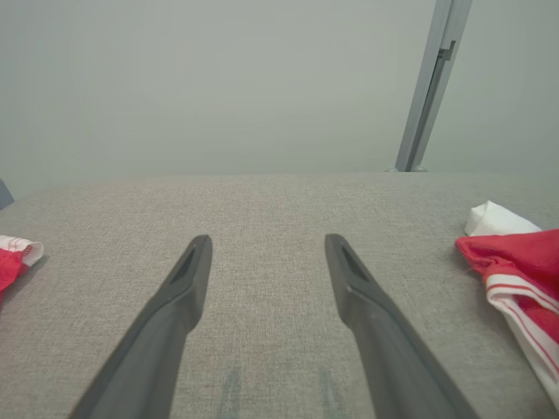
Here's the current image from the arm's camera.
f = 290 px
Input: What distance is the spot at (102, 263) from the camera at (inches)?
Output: The camera is 8.8 in from the spot at (102, 263).
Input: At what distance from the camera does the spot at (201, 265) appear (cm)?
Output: Close to 8.8 cm.
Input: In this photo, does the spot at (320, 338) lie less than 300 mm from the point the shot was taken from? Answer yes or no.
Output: yes
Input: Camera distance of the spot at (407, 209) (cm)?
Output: Approximately 28.9 cm.
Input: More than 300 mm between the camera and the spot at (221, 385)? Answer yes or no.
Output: no
